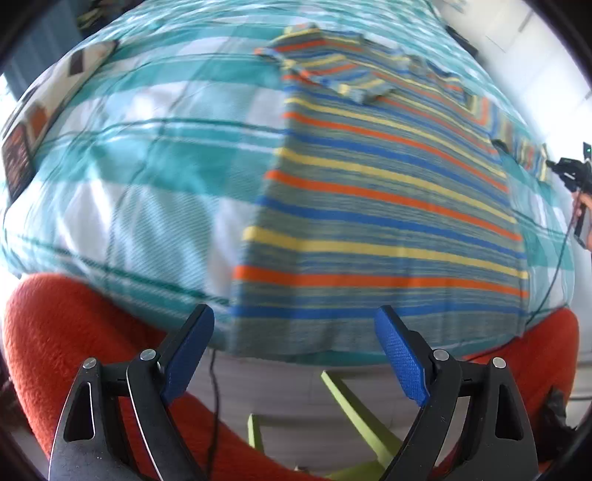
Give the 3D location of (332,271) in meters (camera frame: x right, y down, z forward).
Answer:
(0.028, 0.019, 0.163)

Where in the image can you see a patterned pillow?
(22, 148)

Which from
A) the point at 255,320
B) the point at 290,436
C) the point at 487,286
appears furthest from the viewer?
the point at 290,436

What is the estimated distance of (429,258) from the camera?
17.7 cm

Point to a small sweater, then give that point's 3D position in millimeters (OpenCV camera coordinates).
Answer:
(389, 207), at (83, -33, 186)

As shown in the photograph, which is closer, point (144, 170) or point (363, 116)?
point (144, 170)

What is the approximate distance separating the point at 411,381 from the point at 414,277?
0.399ft

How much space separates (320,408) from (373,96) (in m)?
0.732

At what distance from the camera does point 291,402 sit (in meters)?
0.535

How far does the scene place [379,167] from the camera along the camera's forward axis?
199 mm

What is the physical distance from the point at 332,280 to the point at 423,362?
100 millimetres

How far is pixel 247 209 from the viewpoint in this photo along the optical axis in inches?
6.58

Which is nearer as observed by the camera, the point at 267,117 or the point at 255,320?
the point at 255,320

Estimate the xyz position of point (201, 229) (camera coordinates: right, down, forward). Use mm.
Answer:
(-67, -12, 157)

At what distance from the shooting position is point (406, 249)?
0.576 ft

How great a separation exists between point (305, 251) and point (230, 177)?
0.085 metres

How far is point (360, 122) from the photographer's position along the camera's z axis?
216 millimetres

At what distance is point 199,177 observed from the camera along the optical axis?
17.1cm

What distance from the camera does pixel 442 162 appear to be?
0.216m
